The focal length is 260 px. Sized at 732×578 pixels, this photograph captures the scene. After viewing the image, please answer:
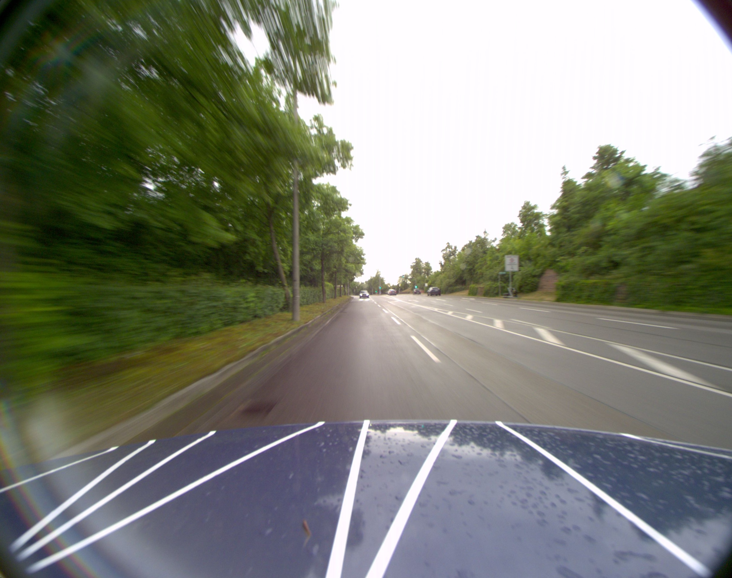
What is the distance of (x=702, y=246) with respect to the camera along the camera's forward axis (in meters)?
10.8

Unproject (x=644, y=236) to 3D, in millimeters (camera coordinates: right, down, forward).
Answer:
(15127, -3018, 14030)

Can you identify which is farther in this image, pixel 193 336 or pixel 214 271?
pixel 214 271

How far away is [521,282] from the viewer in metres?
25.3

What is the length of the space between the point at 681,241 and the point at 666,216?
2.47 meters

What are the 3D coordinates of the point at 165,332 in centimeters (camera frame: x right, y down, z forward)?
(-399, 80, 507)

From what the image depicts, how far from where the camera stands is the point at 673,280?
11759 mm

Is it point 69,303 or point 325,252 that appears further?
point 325,252

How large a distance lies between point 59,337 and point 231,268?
45.0 feet

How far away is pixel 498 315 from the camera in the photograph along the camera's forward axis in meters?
14.2

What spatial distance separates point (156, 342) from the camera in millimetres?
4924

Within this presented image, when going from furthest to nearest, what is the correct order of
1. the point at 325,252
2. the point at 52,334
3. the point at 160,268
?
the point at 325,252, the point at 160,268, the point at 52,334

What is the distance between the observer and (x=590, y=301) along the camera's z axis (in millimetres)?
15859

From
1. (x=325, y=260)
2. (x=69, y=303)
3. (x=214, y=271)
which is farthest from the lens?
(x=325, y=260)

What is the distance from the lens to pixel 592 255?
57.9ft

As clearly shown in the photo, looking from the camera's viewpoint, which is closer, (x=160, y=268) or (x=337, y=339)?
(x=337, y=339)

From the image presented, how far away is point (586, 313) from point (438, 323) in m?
8.23

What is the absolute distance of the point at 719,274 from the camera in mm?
10092

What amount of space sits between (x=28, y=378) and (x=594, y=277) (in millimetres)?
23771

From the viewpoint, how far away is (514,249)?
28451mm

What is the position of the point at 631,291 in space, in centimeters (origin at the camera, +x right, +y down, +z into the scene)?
(1385, -4, 1345)

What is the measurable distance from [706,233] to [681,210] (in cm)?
197

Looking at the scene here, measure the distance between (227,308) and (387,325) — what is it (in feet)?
22.8
